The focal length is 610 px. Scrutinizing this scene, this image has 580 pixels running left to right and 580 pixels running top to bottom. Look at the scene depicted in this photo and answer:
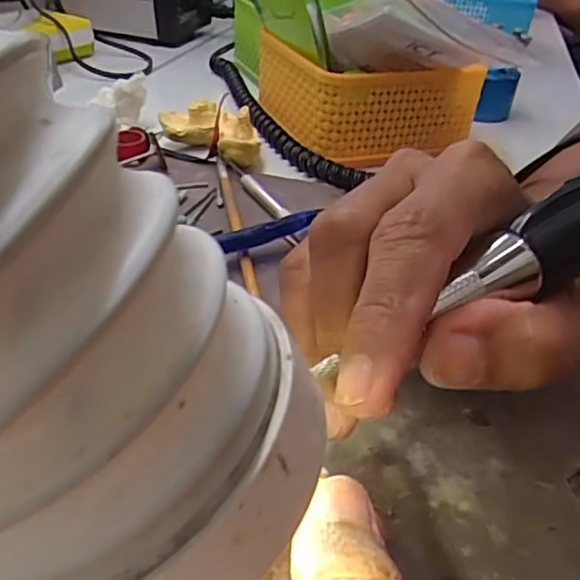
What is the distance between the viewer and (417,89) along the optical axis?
1.335ft

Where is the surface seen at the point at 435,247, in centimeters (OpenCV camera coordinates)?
(3.3, -1.0, 14.0)

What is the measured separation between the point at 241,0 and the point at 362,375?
0.526m

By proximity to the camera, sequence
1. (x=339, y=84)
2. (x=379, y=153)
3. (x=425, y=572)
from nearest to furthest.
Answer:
1. (x=425, y=572)
2. (x=339, y=84)
3. (x=379, y=153)

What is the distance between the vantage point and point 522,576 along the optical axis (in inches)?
7.18

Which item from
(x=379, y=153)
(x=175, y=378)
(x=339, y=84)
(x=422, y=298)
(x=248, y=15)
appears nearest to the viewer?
(x=175, y=378)

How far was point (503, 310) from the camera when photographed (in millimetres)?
146

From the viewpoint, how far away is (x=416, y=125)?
422 millimetres

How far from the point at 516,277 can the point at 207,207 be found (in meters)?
0.229

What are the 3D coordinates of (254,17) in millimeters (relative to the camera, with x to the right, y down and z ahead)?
(-32, -243, 546)

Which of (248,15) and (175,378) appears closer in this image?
(175,378)

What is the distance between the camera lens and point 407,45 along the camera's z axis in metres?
0.380

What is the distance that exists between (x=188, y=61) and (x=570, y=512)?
0.562 meters

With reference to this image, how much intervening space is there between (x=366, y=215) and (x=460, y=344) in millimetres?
40

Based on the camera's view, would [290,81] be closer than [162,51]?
Yes

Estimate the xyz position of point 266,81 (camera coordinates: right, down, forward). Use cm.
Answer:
(-1.8, -15.8, 46.6)

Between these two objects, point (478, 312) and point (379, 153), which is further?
point (379, 153)

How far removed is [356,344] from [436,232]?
33 millimetres

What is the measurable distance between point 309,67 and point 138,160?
12.4 cm

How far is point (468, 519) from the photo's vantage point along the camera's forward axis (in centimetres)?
19.7

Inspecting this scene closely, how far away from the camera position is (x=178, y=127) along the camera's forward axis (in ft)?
1.365

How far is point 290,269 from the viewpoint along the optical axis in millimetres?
174

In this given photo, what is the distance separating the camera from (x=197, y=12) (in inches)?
25.60
